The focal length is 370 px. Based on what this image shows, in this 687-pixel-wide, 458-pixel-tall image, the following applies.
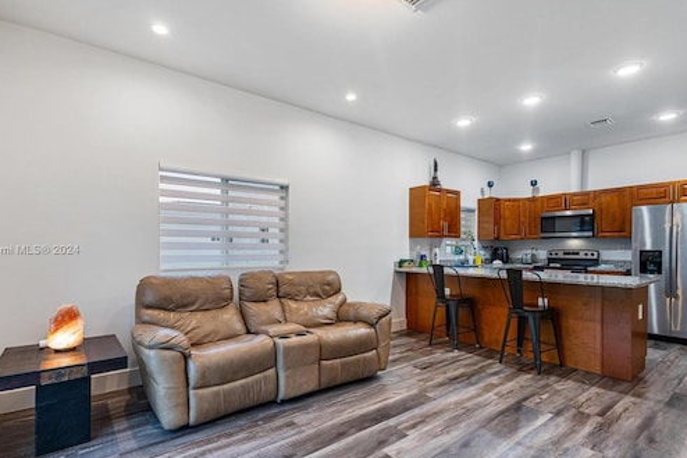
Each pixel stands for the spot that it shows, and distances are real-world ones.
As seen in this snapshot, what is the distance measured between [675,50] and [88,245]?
510cm

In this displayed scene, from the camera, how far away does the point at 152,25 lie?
9.50ft

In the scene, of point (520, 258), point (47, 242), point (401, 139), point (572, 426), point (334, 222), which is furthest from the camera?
point (520, 258)

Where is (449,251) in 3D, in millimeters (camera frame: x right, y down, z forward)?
(1810, 396, 6239)

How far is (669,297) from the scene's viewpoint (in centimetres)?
466

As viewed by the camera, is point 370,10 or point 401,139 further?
point 401,139

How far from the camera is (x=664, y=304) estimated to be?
4708 millimetres

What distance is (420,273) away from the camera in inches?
204

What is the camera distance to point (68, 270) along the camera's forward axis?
298cm

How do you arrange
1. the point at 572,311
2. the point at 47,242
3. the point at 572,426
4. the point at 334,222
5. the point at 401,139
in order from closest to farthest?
the point at 572,426
the point at 47,242
the point at 572,311
the point at 334,222
the point at 401,139

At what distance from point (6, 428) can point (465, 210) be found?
21.1 feet

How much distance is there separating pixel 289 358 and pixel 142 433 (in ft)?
3.57

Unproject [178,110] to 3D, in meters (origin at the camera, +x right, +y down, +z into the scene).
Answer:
(-1.56, -1.11, 3.59)

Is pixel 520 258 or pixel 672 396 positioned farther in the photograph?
pixel 520 258

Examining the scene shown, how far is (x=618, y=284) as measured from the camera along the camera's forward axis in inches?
127

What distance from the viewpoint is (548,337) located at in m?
3.89

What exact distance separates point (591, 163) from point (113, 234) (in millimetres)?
6865

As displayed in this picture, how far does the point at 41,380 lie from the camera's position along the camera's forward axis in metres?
2.14

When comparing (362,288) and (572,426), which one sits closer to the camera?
(572,426)

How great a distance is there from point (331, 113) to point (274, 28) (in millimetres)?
1803

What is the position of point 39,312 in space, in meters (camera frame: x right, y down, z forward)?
(-2.36, 0.66, 2.85)

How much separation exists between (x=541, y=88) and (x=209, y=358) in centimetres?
403

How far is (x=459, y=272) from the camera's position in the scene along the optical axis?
452 cm
